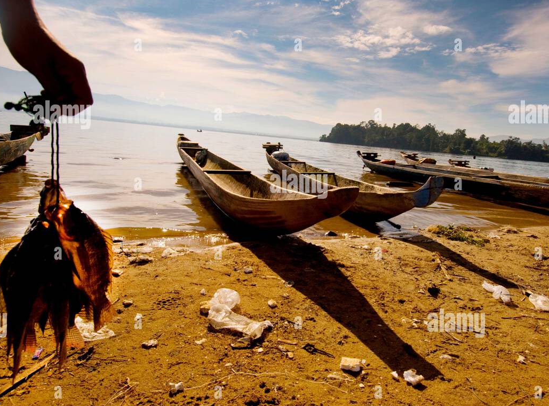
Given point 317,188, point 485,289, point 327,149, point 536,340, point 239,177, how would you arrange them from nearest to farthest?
point 536,340 → point 485,289 → point 317,188 → point 239,177 → point 327,149

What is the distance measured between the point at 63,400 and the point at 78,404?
0.14m

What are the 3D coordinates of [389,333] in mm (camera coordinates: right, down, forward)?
(1297, 1467, 3186)

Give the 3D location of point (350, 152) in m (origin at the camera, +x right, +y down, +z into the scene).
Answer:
(15.18, -9.83, 57.04)

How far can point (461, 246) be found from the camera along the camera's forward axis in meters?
6.30

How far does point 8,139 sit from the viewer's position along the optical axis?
49.6 ft

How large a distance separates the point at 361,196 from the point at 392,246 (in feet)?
7.03

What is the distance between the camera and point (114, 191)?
11.2 m

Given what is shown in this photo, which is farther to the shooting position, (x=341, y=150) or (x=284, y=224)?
(x=341, y=150)

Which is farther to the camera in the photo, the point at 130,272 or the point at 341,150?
the point at 341,150

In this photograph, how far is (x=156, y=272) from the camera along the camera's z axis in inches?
175

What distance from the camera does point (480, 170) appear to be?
17985 millimetres

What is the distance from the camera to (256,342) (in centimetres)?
298

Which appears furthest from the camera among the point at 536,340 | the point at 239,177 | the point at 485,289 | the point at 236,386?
the point at 239,177

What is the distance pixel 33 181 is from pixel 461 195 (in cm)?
1969

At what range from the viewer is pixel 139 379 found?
250 cm

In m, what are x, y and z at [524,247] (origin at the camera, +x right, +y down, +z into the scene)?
(5.80, 1.02, 6.34)

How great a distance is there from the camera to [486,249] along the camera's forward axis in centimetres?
624

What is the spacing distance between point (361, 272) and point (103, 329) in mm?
3568

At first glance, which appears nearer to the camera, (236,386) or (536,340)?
(236,386)

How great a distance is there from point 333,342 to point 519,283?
3.80 meters

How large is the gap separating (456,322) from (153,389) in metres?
3.40

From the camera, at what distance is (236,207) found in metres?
6.39
